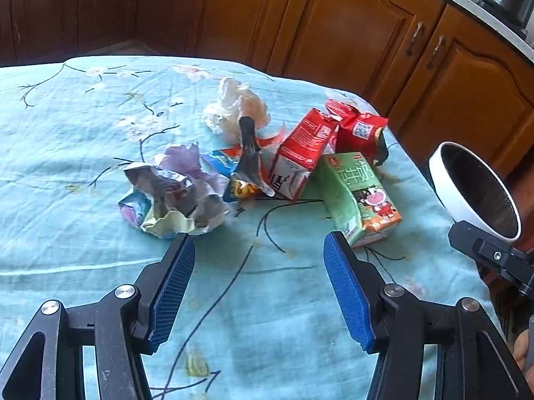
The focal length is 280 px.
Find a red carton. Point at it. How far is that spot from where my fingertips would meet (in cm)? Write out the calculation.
Where the fingertips would meet: pixel (257, 238), depth ≈ 13.1 cm
Red carton: pixel (298, 154), depth ≈ 22.2 cm
Ahead = object depth − fingertip depth = 22.2 − 13.1 = 9.1 cm
Right of the fingertips ≈ 3.3 cm
Down from the fingertips ≈ -4.5 cm
Total distance = √(ahead² + right² + down²) = √(9.1² + 3.3² + (-4.5)²) = 10.7 cm
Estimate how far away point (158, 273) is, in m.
0.087
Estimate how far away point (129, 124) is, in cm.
26.2
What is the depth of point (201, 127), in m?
0.287
